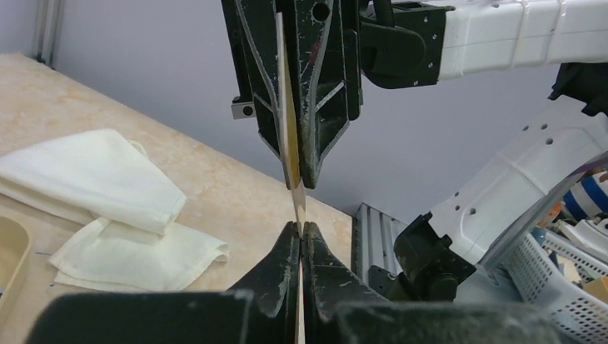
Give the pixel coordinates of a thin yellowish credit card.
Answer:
(299, 203)

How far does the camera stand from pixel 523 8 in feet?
0.944

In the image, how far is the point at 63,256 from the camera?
1.114 feet

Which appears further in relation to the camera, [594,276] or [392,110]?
[594,276]

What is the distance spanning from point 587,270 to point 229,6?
0.980 m

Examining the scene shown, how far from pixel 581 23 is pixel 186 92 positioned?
643mm

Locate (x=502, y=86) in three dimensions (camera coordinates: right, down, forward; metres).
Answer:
(0.360, -0.155, 0.654)

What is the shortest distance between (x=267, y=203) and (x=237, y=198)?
0.055 m

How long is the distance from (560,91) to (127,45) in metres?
0.725

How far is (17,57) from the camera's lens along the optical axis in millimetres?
648

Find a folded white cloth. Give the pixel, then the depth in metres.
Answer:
(100,200), 0.389 metres

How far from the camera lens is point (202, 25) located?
2.239 feet

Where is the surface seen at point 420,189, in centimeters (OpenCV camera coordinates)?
(24.2, 3.7, 75.1)

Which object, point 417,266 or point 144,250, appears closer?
point 144,250

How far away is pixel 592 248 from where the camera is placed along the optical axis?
1139 millimetres

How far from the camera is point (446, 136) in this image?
703 millimetres

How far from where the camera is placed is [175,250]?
0.408 metres

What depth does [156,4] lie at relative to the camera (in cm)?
67.8
